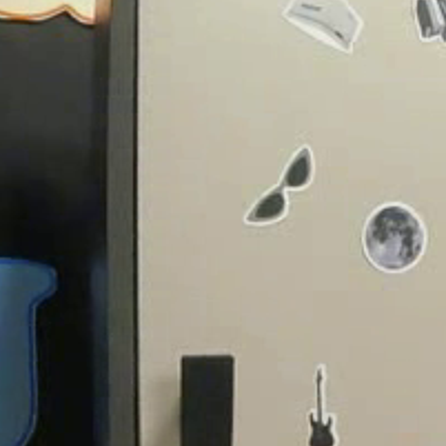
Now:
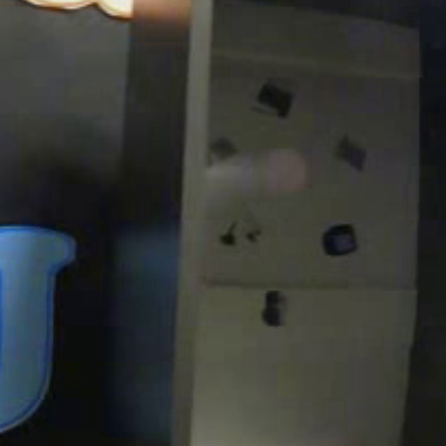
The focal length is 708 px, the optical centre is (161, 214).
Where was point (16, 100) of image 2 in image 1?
out of view
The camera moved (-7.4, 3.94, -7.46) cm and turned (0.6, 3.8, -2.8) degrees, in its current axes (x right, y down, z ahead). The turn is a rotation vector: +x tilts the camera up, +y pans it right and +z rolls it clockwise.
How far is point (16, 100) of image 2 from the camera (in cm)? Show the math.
In image 1: out of view, so can't triangulate
Depth: about 90.1 cm
